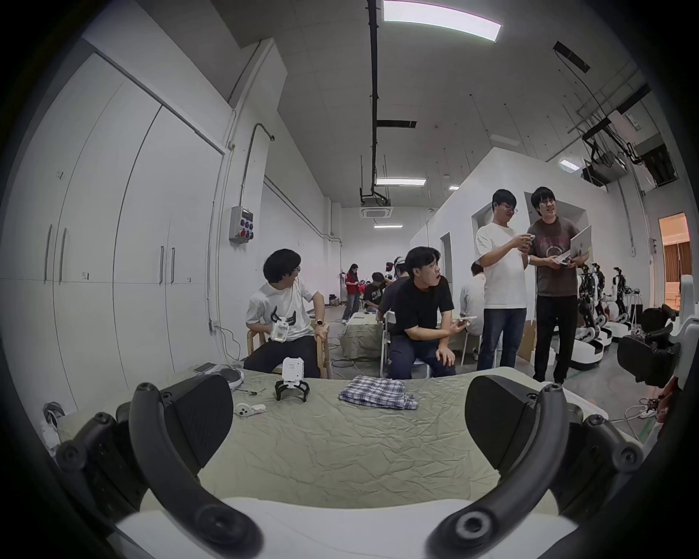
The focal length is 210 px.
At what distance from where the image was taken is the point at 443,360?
1.162m

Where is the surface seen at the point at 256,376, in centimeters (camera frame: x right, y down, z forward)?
(-53.1, 55.2, 102.7)

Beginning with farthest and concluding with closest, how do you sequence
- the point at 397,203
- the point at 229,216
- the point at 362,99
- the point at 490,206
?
the point at 397,203 > the point at 362,99 > the point at 490,206 > the point at 229,216

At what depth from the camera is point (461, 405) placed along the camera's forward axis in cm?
68.5

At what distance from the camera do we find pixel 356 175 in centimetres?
758.6

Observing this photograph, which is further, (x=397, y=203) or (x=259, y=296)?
(x=397, y=203)

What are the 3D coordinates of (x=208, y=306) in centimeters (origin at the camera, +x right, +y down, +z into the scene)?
(-132.1, 24.7, 164.5)

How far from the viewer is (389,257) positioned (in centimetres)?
870.2

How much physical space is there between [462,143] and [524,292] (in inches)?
250.43

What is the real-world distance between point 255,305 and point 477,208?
390.8cm

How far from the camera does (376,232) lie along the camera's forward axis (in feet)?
29.131

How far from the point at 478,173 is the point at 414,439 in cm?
405.8

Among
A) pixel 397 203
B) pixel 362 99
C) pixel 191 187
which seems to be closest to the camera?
pixel 191 187

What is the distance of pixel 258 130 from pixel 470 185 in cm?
388.6

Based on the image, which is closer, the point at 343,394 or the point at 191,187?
the point at 343,394

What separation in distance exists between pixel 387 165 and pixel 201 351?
7945 mm

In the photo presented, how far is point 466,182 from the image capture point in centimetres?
351.6

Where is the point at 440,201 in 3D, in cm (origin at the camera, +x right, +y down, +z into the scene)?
(420.5, -367.5, 857.5)

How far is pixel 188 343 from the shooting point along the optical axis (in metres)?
1.332

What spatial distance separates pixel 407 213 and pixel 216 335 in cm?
871.5

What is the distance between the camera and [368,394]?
826 millimetres

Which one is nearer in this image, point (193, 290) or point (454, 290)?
point (193, 290)

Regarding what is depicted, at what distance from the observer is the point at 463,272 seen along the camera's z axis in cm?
401.2
